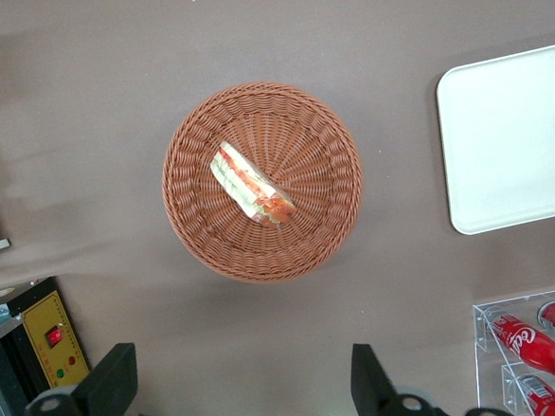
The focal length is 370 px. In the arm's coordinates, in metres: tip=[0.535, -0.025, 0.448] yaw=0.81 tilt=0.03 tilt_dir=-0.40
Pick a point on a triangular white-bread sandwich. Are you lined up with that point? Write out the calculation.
Triangular white-bread sandwich: at (266, 204)
Going straight down, the gripper lands at: (261, 222)
Error right in the image: about 0.007 m
Error up in the image: about 0.029 m
Image right, in the arm's axes = (cos(yaw), sin(yaw)) = (cos(0.81), sin(0.81)) = (0.689, 0.724)
Image up, in the arm's axes = (-sin(yaw), cos(yaw)) = (-0.724, 0.689)
Move = error right * image right + error up * image up = 0.007 * (0.689, 0.724) + 0.029 * (-0.724, 0.689) = (-0.016, 0.025) m
New position = tip + move = (0.535, -0.025) + (-0.016, 0.025) = (0.519, 0.000) m
Distance to move = sqrt((-0.016)^2 + 0.025^2) = 0.030 m
Lined up (within 0.02 m)? 0.030 >= 0.02, so no
